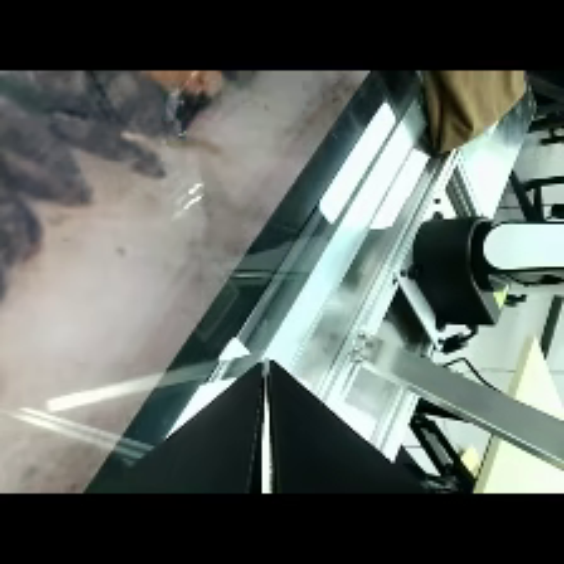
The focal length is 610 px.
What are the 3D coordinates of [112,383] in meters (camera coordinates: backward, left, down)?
(-0.460, 0.114, 0.071)

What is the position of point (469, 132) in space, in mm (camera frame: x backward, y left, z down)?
(-806, -276, -212)

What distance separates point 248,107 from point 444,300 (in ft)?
1.165

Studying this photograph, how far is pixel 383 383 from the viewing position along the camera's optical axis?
0.727 m

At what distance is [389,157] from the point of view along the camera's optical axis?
73.6 centimetres

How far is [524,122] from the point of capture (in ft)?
3.441

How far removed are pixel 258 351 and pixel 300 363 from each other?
0.208ft

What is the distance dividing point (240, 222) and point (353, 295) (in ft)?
0.620

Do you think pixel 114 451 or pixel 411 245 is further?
pixel 411 245

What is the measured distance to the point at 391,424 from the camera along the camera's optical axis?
2.433 feet

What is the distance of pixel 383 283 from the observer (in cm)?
70.7

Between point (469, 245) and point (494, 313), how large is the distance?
0.340ft

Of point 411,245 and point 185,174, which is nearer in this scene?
point 185,174

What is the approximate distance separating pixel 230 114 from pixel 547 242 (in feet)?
1.163

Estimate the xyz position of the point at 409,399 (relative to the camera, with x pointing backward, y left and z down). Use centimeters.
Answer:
(-75.9, -18.4, 13.6)

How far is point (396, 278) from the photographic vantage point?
71.9 cm

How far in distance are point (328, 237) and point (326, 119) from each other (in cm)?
12.6

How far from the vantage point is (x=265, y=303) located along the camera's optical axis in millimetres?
580

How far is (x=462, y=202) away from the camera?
871 mm

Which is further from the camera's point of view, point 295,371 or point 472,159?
point 472,159

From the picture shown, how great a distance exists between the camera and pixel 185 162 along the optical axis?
0.505m
